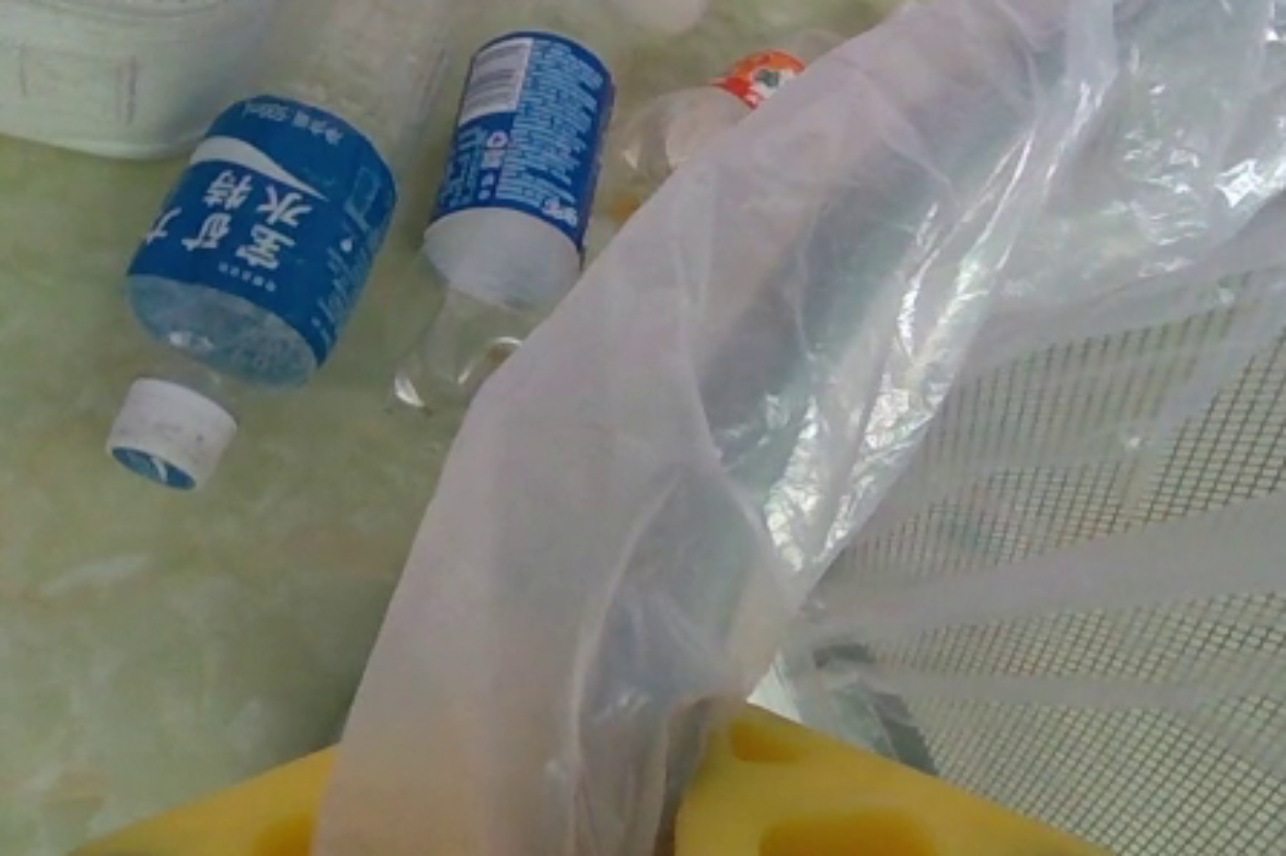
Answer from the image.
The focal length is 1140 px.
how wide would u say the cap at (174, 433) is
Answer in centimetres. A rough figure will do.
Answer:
3 cm
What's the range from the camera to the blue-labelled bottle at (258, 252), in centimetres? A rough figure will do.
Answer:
32 cm
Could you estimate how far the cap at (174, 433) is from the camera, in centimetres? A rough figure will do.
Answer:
31 cm
